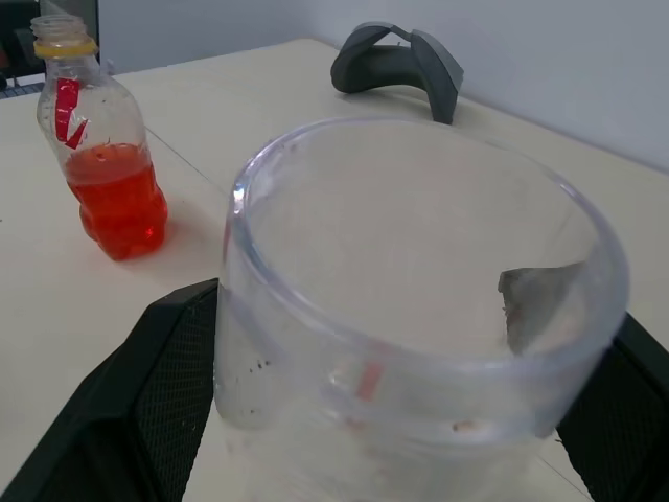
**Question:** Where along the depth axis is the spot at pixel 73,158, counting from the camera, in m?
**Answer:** Roughly 0.244 m

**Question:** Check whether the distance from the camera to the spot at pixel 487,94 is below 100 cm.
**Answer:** Yes

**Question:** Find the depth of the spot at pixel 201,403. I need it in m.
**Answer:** Roughly 0.076 m

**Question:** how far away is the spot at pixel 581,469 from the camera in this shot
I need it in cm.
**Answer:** Roughly 7.5 cm

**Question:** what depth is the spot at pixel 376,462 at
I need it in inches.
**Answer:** Roughly 3.6 in

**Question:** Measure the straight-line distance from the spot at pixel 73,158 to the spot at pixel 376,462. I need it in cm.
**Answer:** Roughly 24.7 cm

